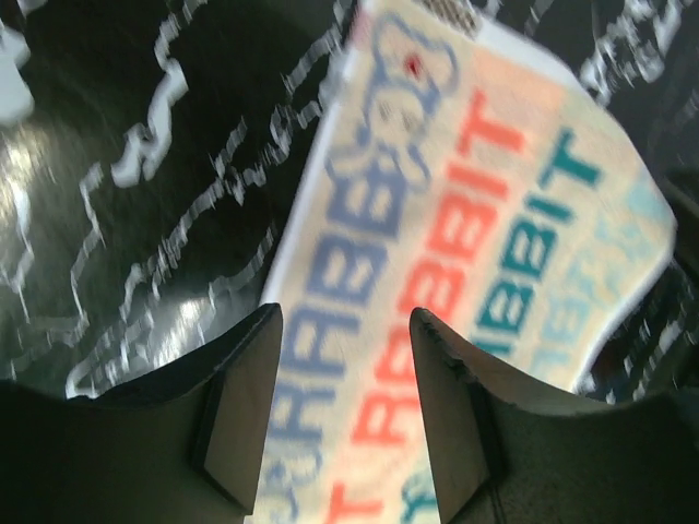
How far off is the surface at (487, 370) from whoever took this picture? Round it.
Looks like 4 inches.
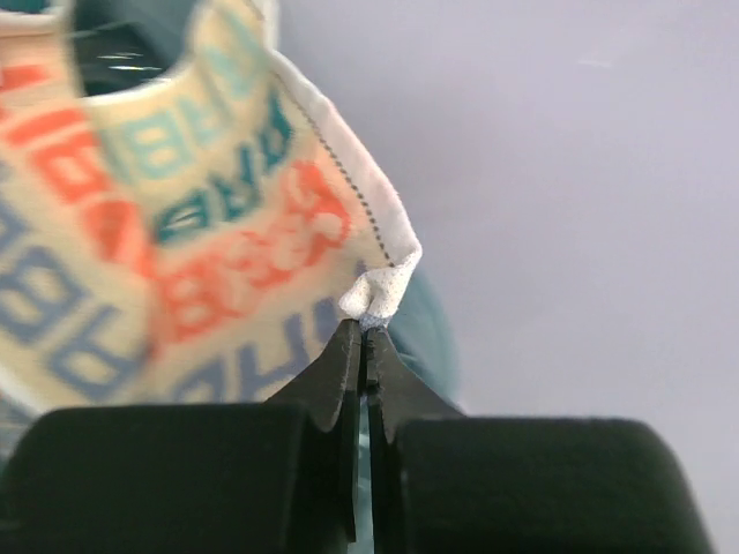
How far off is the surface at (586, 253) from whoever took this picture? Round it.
Looks like 11 inches.
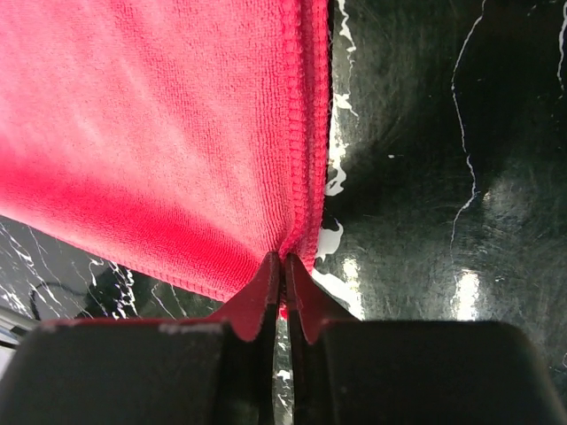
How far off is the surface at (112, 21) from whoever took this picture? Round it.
Looks like 5 inches.
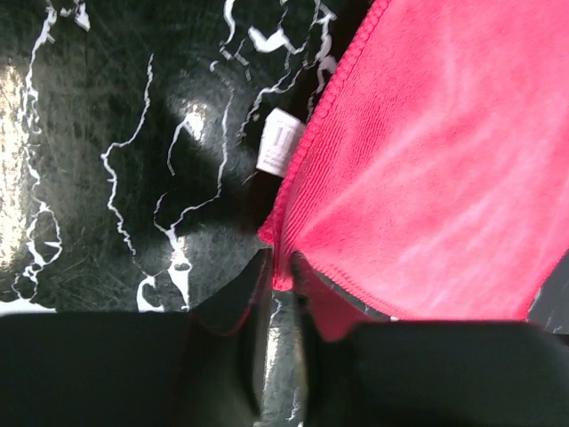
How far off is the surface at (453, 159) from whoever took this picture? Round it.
Looks like 8 inches.
